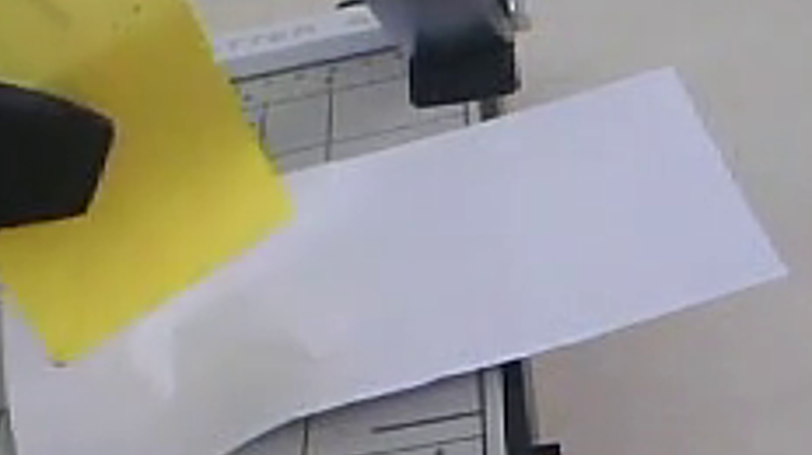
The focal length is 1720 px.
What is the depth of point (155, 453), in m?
0.39
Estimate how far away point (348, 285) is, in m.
0.42
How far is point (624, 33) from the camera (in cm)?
57.3
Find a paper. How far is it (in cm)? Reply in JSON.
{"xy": [544, 229], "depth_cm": 39.9}
